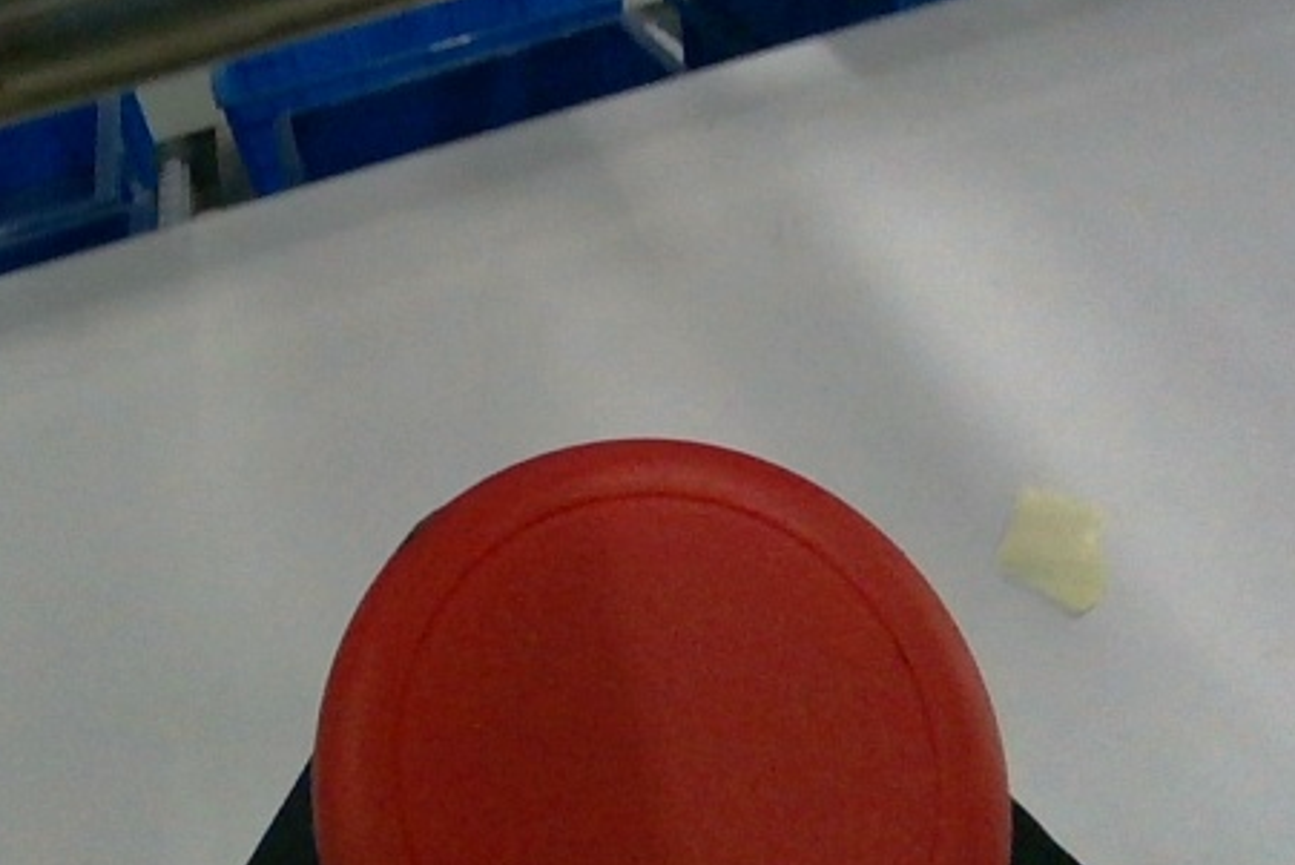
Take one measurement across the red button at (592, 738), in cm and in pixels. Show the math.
True size ~ 3.8 cm
Edge pixels: (320, 738), (997, 738)
Size in the image = 997 - 320 = 677 px
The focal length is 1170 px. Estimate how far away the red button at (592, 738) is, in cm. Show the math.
Distance = focal length * true size / size in the image = 1170 * 3.8 / 677 = 6.6 cm
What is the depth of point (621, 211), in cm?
40.5
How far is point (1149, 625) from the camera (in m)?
0.272
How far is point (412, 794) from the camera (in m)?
0.063
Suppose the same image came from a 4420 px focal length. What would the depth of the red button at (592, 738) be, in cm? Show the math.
Distance = focal length * true size / size in the image = 4420 * 3.8 / 677 = 24.8 cm
